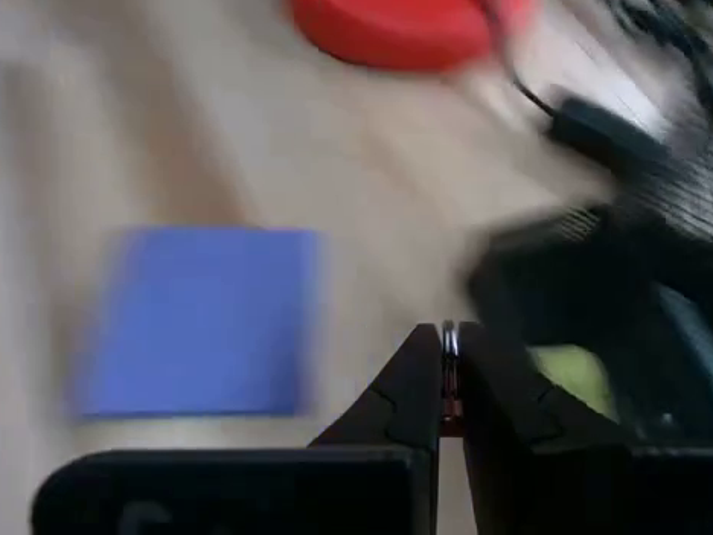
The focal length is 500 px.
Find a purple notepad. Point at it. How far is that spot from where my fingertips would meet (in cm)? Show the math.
Where the fingertips would meet: at (449, 347), depth ≈ 10.9 cm
Purple notepad: at (200, 337), depth ≈ 18.4 cm
Ahead = object depth − fingertip depth = 18.4 − 10.9 = 7.5 cm
Right of the fingertips ≈ -8.5 cm
Down from the fingertips ≈ 0.9 cm
Total distance = √(ahead² + right² + down²) = √(7.5² + (-8.5)² + 0.9²) = 11.4 cm
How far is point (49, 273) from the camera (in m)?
0.192
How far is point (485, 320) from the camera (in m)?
0.197
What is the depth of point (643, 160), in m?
0.218
